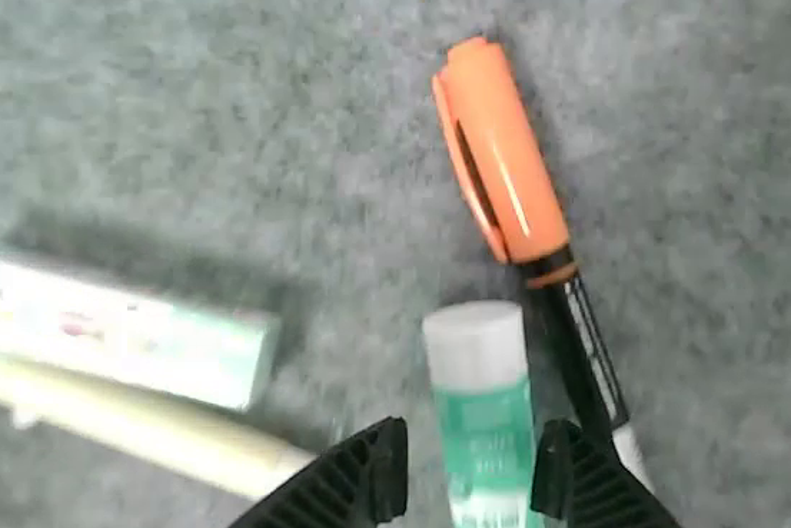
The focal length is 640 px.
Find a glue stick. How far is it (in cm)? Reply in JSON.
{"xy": [484, 392], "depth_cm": 12.1}
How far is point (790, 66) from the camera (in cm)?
13.0
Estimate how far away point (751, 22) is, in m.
0.128
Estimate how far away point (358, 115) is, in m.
0.129
